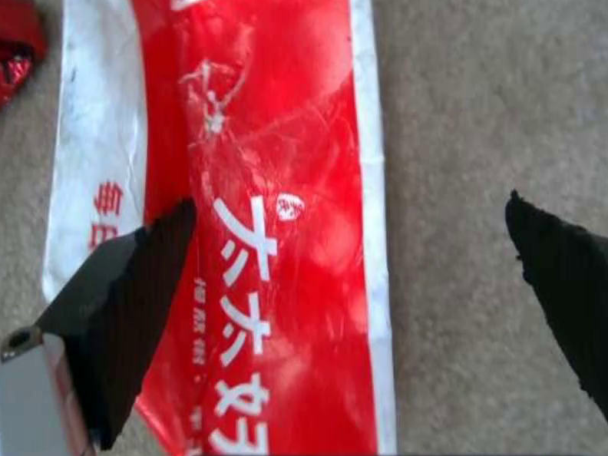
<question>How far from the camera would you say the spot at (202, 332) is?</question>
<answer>14.0 cm.</answer>
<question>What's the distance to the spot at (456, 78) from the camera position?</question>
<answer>15.3 cm.</answer>
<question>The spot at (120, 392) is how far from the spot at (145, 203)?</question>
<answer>5.8 cm.</answer>
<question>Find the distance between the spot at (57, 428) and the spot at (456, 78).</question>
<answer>15.5 cm.</answer>
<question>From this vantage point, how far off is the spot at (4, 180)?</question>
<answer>20.3 cm.</answer>
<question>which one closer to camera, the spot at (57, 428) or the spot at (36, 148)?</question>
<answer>The spot at (57, 428).</answer>
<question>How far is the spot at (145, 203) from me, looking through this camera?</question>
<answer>13.1 cm.</answer>
